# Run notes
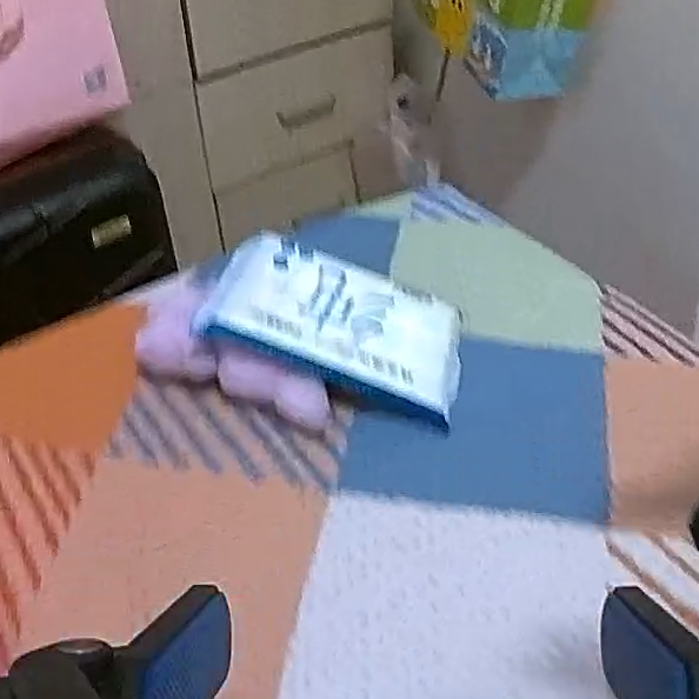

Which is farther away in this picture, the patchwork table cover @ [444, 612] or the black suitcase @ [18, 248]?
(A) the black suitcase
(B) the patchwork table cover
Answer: A
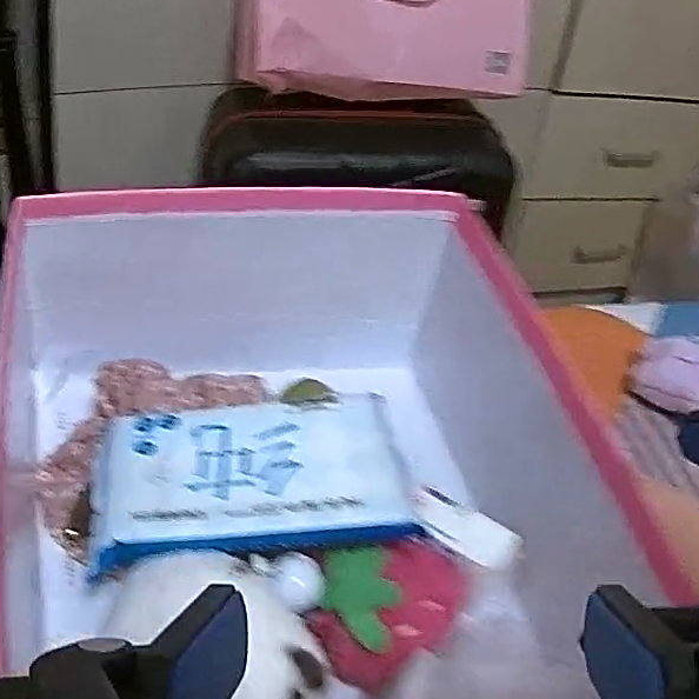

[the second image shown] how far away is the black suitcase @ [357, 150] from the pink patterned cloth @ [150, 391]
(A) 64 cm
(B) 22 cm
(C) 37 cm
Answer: A
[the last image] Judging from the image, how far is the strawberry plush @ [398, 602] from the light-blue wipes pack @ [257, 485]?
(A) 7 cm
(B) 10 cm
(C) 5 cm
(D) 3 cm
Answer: A
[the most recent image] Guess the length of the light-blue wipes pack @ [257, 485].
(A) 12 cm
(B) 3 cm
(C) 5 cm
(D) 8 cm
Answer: A
